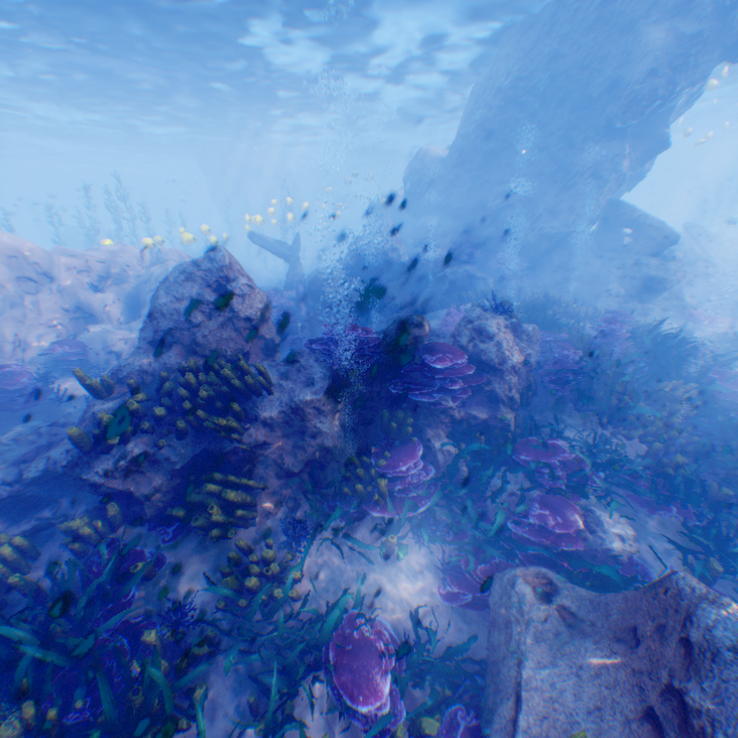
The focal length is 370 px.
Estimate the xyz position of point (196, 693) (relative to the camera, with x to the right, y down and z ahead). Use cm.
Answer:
(-199, 375, 427)

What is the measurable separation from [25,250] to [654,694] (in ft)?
55.0

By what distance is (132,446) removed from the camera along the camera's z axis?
572 cm

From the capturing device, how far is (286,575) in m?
5.46

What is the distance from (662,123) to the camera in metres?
15.1

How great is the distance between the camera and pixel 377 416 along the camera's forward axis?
7.50 meters

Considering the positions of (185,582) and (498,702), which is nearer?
(498,702)

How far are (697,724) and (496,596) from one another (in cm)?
237

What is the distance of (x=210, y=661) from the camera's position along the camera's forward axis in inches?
182

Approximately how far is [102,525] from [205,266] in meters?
4.86

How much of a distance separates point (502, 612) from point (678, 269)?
19.0m

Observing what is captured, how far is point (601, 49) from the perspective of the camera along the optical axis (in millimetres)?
14062

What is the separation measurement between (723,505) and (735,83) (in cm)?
3519

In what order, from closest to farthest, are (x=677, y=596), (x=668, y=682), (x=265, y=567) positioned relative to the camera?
(x=668, y=682) < (x=677, y=596) < (x=265, y=567)

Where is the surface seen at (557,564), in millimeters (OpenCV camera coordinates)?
(2998, 3108, 5867)

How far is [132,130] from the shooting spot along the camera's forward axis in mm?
34969

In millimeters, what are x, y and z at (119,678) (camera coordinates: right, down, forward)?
(-2949, 3658, 4359)

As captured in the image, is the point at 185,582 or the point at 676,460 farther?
the point at 676,460

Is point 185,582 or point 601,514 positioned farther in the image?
point 601,514

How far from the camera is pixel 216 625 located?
15.8 feet

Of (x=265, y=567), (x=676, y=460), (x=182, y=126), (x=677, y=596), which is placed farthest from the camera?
(x=182, y=126)

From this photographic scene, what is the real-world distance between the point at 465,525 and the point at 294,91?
28935 millimetres

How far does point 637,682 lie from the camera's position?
354 cm
